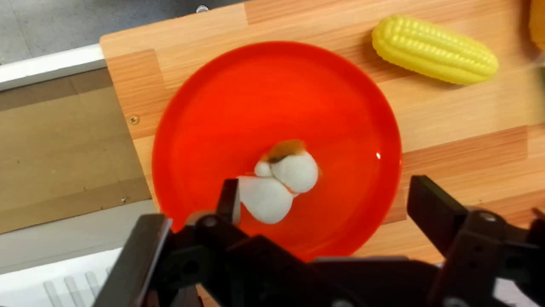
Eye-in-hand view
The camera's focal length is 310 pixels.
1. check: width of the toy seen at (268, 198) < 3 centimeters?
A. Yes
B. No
B
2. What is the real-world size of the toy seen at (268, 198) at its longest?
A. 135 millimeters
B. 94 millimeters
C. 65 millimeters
C
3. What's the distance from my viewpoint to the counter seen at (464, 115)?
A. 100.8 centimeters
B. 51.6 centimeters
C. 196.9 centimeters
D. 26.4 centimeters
D
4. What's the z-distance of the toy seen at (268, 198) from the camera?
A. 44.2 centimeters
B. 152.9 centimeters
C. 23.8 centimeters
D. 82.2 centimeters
C
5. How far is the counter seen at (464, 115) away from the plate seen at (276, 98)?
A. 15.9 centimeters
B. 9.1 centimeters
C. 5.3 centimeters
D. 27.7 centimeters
A
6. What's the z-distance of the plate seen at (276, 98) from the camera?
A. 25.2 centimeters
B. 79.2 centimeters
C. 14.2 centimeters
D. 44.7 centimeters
A
